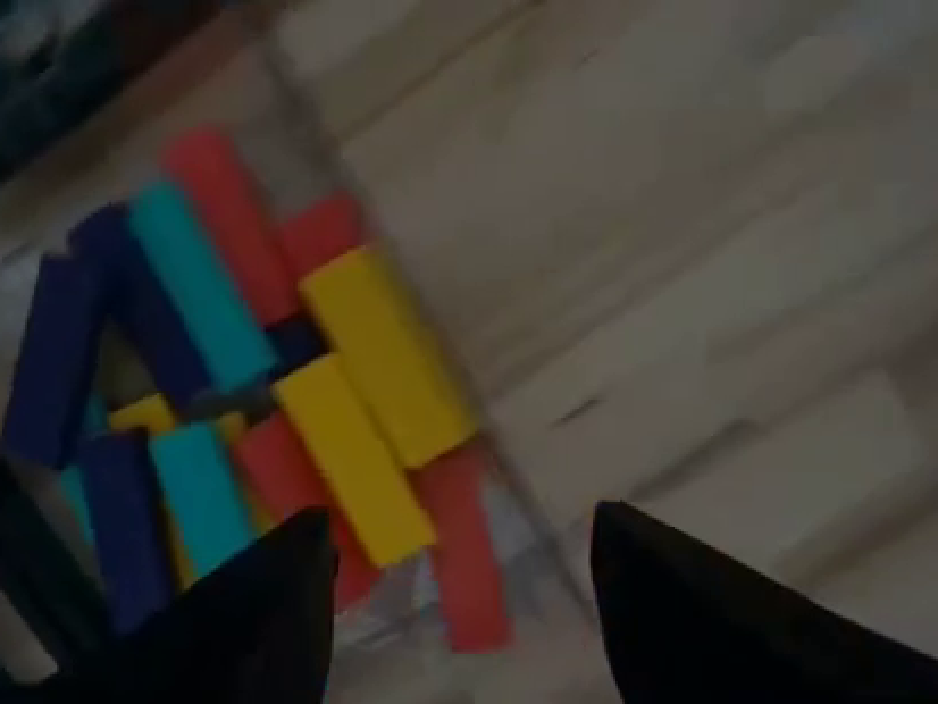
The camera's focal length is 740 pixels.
The side offset from the fingertips to the teal block @ x=187, y=264 works out to 3 in to the left.
Relative to my fingers, the yellow block @ x=323, y=407 is on my left.
From the wrist cam's viewpoint, getting the tool on the teal block @ x=187, y=264 means going up.
The red bar @ x=450, y=478 is located 6 in from the end effector's fingertips.
The distance between the lens and the yellow block @ x=323, y=407 is 10 in.
